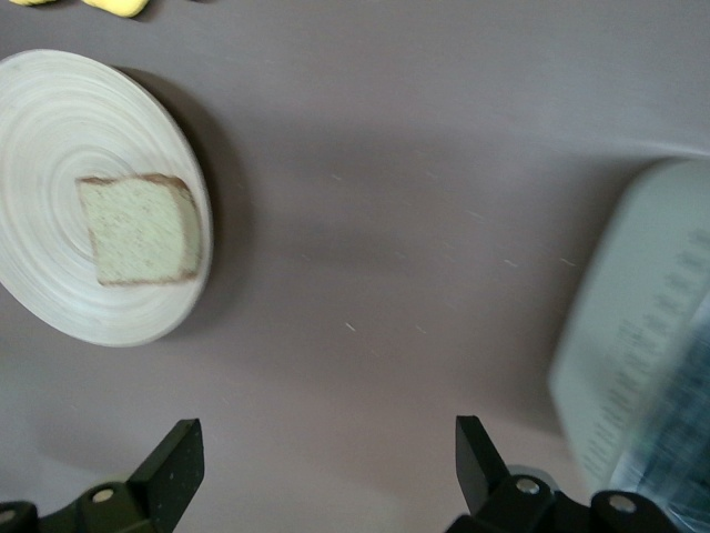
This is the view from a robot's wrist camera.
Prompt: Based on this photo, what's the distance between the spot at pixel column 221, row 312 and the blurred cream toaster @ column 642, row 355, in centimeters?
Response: 39.8 centimeters

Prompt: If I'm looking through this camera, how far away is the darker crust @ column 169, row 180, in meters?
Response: 0.412 meters

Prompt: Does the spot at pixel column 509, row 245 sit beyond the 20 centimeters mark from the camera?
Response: yep

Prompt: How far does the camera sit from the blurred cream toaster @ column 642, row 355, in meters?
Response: 0.247 meters

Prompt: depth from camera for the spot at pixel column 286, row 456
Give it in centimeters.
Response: 52.5 centimeters

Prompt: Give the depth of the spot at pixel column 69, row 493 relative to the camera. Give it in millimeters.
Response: 643 millimeters

